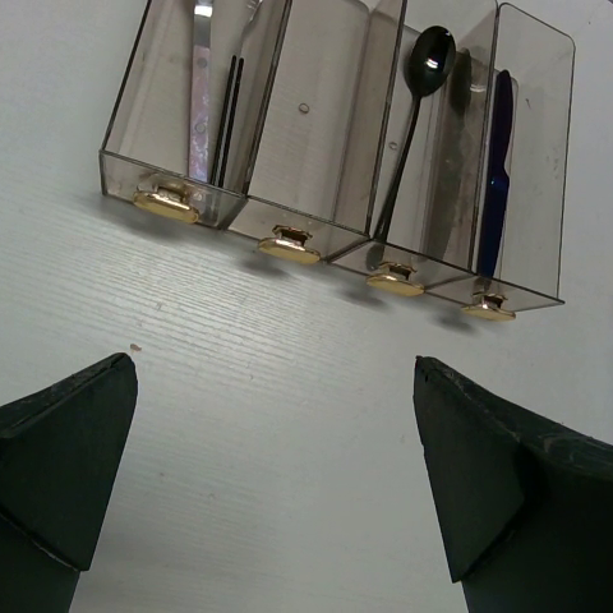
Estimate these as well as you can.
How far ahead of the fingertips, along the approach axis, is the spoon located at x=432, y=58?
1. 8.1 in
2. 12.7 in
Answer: 2
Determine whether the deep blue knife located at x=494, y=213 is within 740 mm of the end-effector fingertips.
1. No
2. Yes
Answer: 2
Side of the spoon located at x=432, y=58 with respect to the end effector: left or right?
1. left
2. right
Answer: 2
